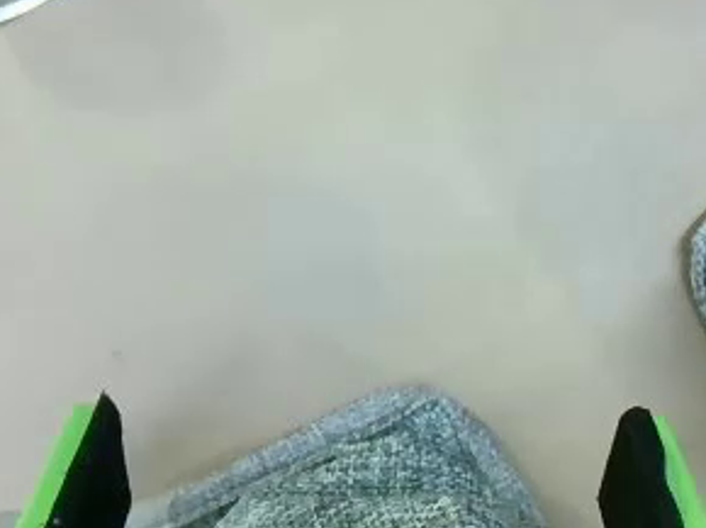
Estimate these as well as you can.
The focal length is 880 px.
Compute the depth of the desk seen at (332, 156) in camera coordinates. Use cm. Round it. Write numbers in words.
Twenty-five centimetres.
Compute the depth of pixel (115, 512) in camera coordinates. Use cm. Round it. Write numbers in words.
Thirteen centimetres.
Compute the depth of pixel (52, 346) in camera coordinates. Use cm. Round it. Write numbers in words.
Twenty-five centimetres.
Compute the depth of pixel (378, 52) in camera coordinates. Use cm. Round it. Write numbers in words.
Twenty-five centimetres.
